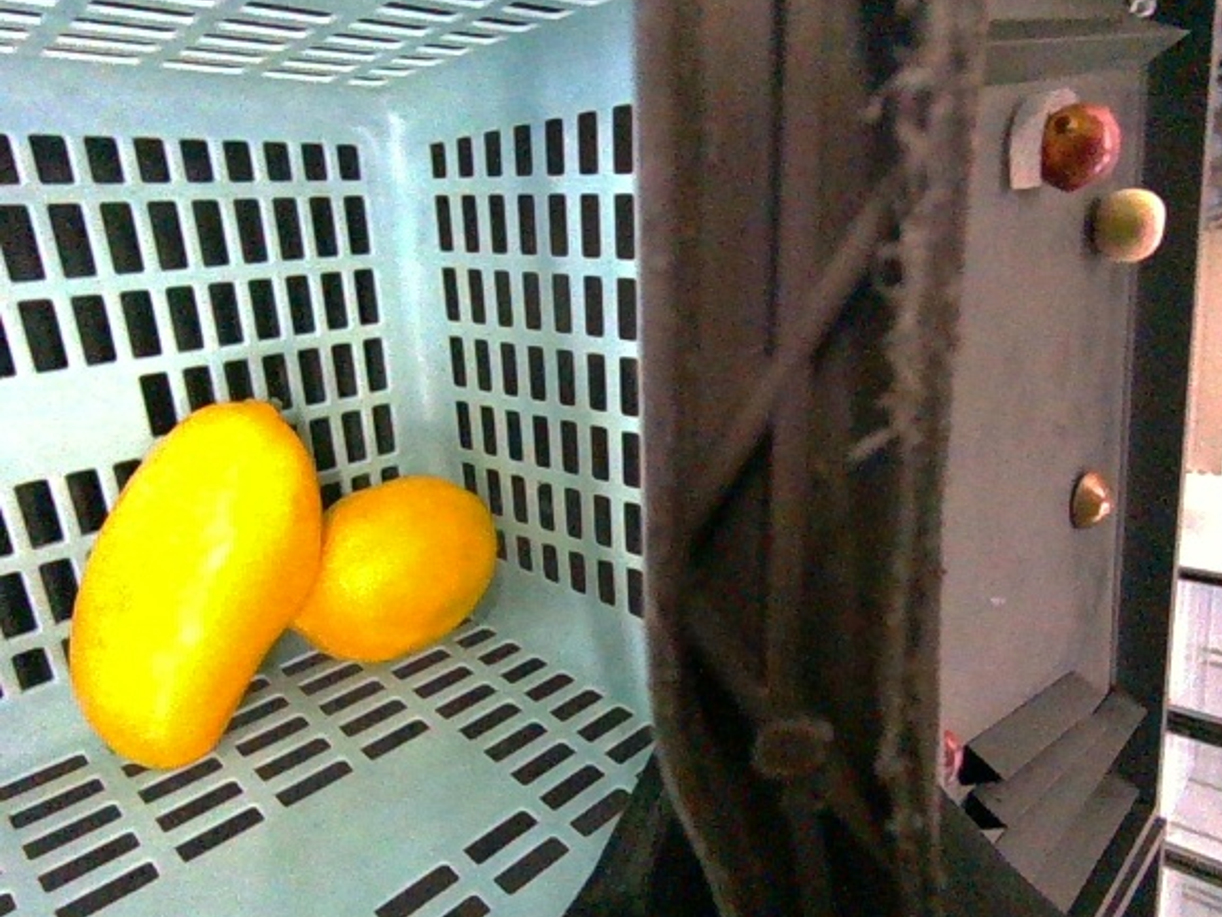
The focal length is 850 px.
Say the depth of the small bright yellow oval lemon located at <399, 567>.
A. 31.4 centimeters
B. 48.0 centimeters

A.

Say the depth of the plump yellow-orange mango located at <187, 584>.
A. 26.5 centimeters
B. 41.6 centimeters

A.

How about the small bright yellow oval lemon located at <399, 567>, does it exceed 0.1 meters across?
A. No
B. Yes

A.

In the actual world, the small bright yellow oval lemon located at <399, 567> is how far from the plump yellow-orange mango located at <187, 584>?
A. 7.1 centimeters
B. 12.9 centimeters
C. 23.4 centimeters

A.

